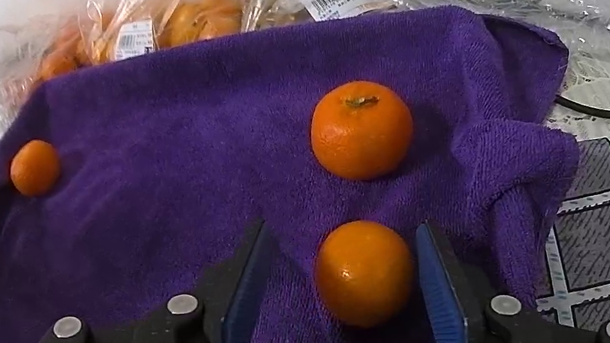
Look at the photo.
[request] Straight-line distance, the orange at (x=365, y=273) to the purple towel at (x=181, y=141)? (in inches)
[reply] 6.1 inches
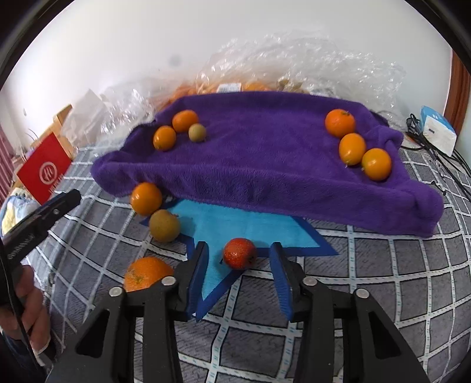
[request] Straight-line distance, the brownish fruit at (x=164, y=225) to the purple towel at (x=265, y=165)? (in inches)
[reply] 4.5 inches
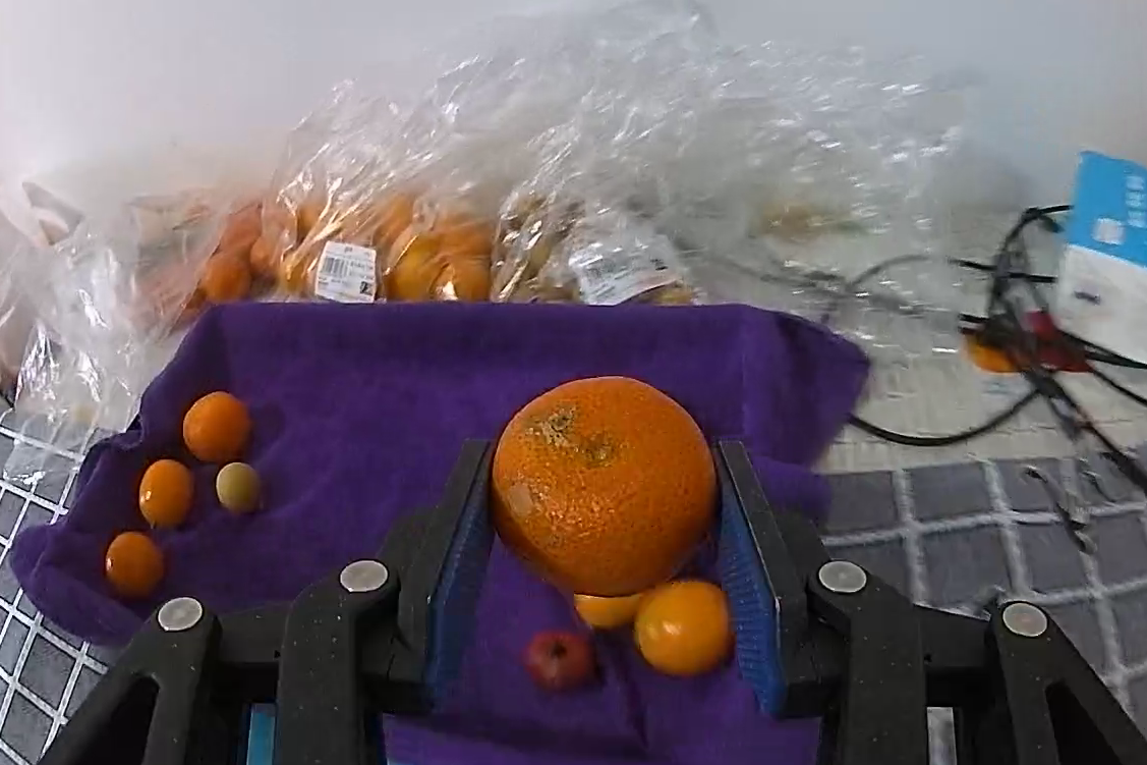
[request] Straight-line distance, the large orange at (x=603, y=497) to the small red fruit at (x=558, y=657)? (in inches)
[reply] 4.9 inches
